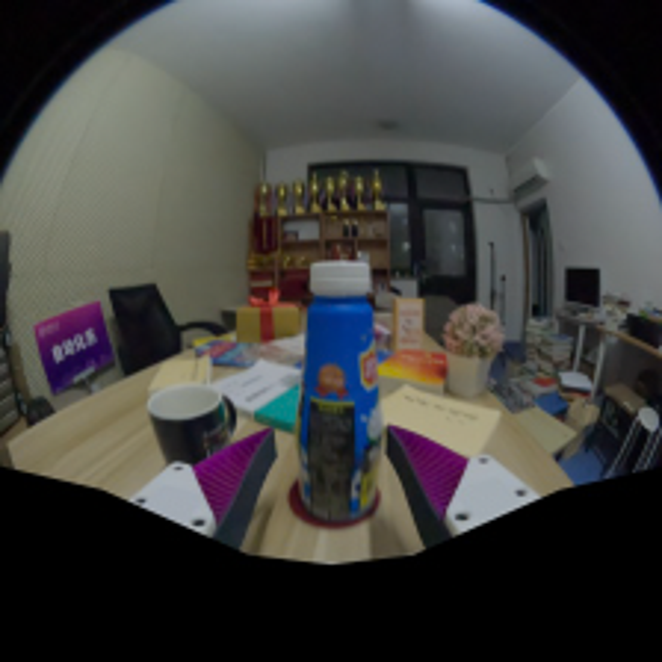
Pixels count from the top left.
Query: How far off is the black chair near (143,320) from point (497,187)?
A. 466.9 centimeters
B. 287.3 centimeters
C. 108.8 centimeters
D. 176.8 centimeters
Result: A.
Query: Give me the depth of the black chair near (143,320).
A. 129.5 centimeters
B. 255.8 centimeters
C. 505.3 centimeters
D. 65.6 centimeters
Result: A.
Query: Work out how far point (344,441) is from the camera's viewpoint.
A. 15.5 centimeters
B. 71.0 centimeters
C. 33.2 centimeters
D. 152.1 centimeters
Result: A.
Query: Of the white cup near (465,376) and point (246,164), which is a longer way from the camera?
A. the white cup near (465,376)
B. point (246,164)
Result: B.
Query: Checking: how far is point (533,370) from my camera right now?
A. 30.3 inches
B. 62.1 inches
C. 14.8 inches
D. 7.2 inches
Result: B.
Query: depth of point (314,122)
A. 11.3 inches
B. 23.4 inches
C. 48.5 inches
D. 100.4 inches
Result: D.
